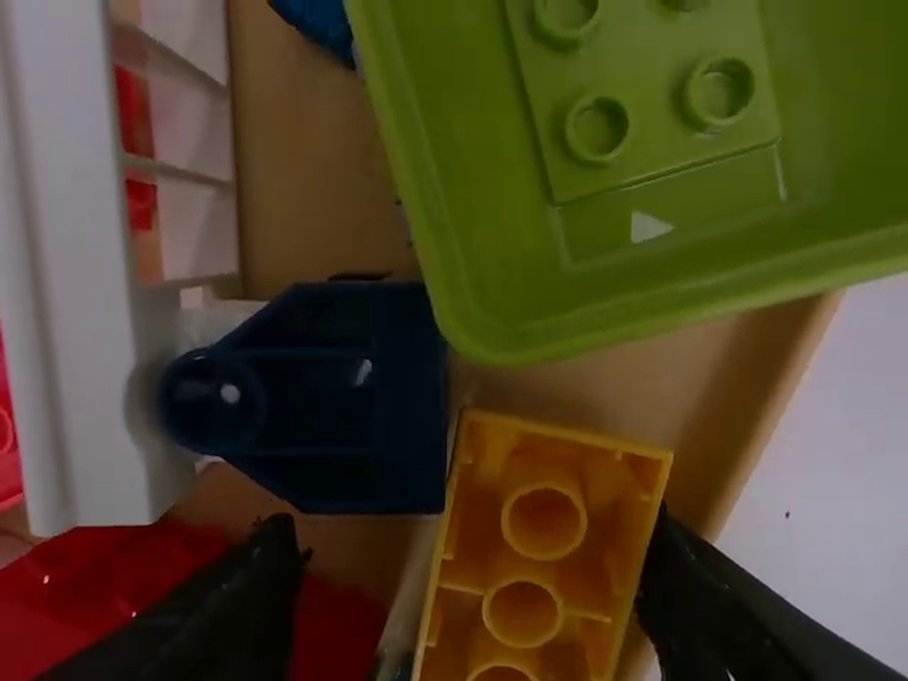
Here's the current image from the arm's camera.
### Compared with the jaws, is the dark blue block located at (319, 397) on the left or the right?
left

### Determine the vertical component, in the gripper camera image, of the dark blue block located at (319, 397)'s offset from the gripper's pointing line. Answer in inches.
up by 1.3 inches

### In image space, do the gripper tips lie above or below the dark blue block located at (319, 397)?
below

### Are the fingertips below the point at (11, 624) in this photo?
no

